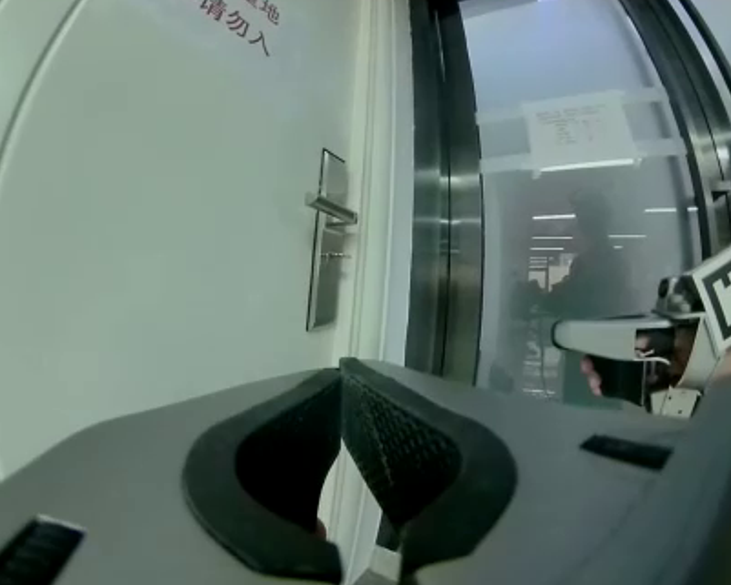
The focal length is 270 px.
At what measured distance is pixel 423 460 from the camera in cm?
7.7

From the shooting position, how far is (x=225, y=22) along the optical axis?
240 millimetres

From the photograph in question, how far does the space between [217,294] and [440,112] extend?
0.882 m

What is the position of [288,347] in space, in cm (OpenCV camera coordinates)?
(-12.2, 9.1, 44.1)

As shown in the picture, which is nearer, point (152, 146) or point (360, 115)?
point (152, 146)

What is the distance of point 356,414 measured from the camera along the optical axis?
0.104 metres

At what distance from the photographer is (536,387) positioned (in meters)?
0.758

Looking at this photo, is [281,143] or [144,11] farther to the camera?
[281,143]

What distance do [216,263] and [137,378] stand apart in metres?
0.163

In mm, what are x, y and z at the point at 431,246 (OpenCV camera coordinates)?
(195, -131, 799)

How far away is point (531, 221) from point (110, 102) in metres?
0.961

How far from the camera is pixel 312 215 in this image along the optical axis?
0.462 m

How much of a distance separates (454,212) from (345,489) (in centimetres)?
80.1

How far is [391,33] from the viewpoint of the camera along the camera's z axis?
0.569 metres

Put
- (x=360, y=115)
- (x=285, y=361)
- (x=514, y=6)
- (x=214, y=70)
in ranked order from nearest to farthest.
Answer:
(x=214, y=70) < (x=285, y=361) < (x=360, y=115) < (x=514, y=6)

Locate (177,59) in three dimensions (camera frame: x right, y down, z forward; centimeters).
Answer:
(-22.5, -27.2, 20.7)

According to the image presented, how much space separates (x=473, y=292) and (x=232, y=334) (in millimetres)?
700

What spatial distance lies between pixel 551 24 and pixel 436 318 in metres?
1.159

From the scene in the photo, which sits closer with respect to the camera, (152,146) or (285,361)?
(152,146)

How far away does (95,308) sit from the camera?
0.199 m

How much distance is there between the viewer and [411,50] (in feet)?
2.477

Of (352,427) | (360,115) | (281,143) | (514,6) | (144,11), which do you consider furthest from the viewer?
(514,6)

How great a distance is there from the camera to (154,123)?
0.211m
